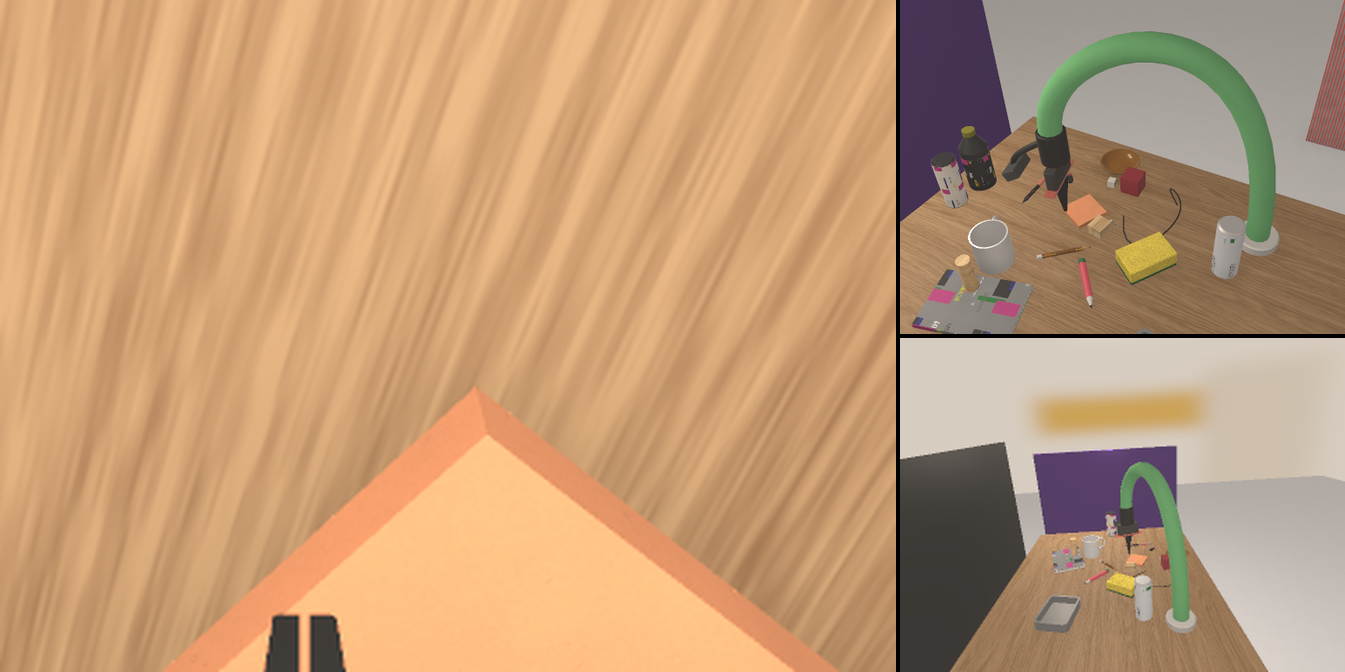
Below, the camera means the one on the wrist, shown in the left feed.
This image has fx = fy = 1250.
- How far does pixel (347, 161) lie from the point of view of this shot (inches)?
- I'd say 5.1 in.
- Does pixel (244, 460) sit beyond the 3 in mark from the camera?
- Yep
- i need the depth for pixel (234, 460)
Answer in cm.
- The camera is 14.7 cm from pixel (234, 460).
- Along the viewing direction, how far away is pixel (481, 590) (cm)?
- Its depth is about 14.7 cm.
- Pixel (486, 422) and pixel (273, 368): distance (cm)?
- Around 2.5 cm, point to point.
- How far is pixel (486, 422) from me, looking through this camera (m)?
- Looks like 0.139 m.
